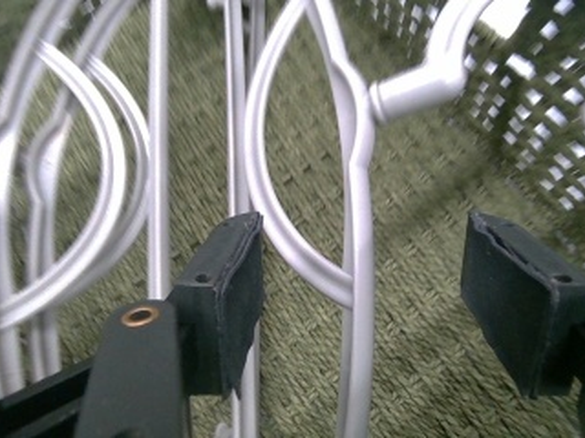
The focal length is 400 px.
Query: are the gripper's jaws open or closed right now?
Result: open
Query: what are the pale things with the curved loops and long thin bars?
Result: plastic hangers
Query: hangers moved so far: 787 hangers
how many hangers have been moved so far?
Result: 787 hangers
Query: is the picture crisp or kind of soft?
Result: it's a bit soft and grainy, especially towards the edges.
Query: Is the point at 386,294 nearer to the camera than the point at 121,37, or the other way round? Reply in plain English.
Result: Looking at the point at 121,37 and the point at 386,294, what sits nearer the lens is the point at 386,294.
